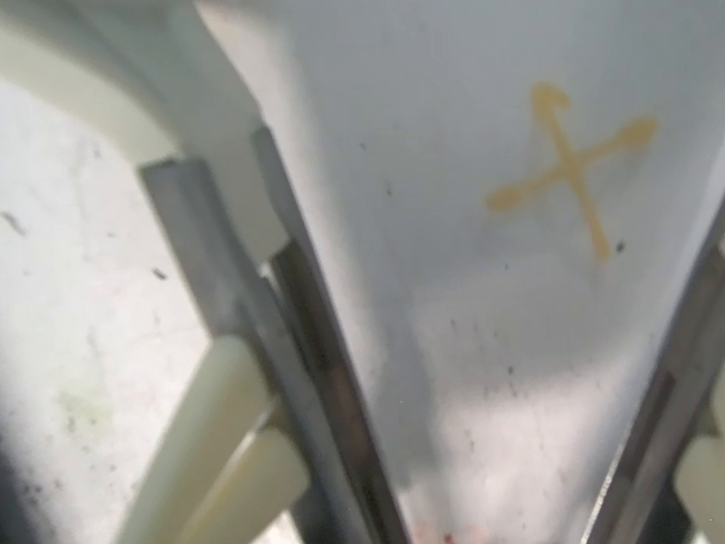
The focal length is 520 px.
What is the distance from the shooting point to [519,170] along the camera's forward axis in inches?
2.85

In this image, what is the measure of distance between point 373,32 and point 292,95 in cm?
1.4

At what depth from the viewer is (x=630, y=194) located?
0.07 meters

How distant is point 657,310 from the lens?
0.249 feet

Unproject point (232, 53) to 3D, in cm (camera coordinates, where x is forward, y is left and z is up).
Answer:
(7.5, 1.7, 2.8)

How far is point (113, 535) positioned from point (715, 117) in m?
0.13

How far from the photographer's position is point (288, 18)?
0.235 feet

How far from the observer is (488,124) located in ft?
0.23

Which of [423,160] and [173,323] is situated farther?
[173,323]

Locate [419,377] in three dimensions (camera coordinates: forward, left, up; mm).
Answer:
(91, -11, -17)

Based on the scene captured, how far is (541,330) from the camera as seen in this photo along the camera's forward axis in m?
0.08

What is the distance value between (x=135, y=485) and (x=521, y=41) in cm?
10.3

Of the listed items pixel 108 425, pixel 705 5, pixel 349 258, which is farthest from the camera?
pixel 108 425

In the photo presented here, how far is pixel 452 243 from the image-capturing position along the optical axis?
0.260ft

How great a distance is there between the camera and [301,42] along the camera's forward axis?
0.07 metres

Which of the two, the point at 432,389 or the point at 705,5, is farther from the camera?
the point at 432,389

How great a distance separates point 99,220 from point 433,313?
0.172ft

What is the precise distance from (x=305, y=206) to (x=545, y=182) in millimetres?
36

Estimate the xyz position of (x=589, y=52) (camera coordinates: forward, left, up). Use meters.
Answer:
(0.064, -0.030, 0.028)

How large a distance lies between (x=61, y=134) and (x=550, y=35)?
70mm

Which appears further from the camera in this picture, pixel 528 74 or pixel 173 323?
pixel 173 323

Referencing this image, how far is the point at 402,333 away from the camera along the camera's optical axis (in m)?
0.09

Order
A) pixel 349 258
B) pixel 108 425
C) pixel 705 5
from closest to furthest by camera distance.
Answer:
pixel 705 5 < pixel 349 258 < pixel 108 425
